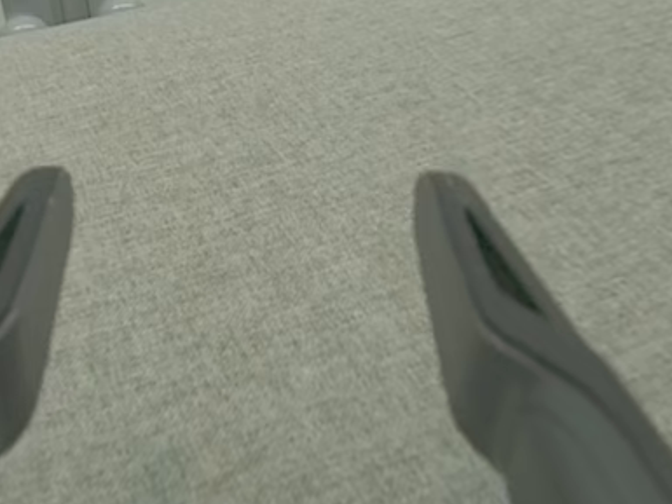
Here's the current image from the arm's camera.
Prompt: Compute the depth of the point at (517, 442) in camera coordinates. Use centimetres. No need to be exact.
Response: 9 cm

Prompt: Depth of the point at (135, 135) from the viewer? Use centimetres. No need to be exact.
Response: 21 cm

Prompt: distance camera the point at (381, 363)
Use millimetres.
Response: 154 mm

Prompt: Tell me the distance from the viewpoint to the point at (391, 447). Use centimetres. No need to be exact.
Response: 14 cm

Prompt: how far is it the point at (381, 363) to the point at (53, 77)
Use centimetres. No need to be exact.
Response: 14 cm

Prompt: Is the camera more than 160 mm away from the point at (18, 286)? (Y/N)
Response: N

